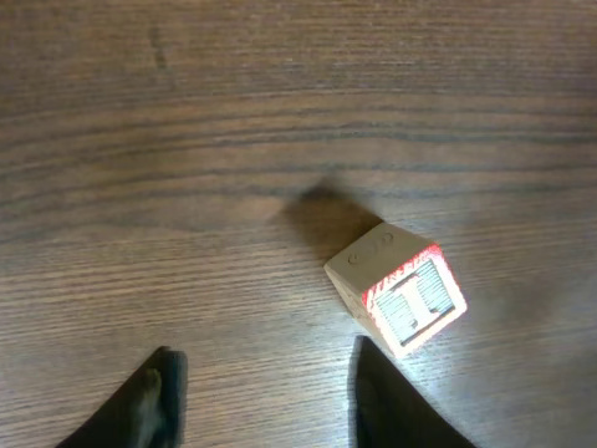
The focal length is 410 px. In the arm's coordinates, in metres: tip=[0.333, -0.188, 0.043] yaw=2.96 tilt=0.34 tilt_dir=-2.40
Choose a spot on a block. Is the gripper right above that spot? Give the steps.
Block: pixel (389, 273)
Where the gripper would land: (219, 289)
Offset right in the picture ≈ 0.049 m
Offset up in the picture ≈ 0.013 m
Picture right, in the arm's axes = (cos(yaw), sin(yaw)) = (cos(2.96), sin(2.96)) = (-0.984, 0.181)
Picture up, in the arm's axes = (-sin(yaw), cos(yaw)) = (-0.181, -0.984)
Move = offset right × picture right + offset up × picture up = 0.049 × (-0.984, 0.181) + 0.013 × (-0.181, -0.984) = (-0.051, -0.004) m
New position = tip + move = (0.333, -0.188) + (-0.051, -0.004) = (0.282, -0.192) m
Distance to move = √((-0.051)² + (-0.004)²) = 0.051 m
Lined up (within 0.02 m)? 0.051 ≥ 0.02, so no
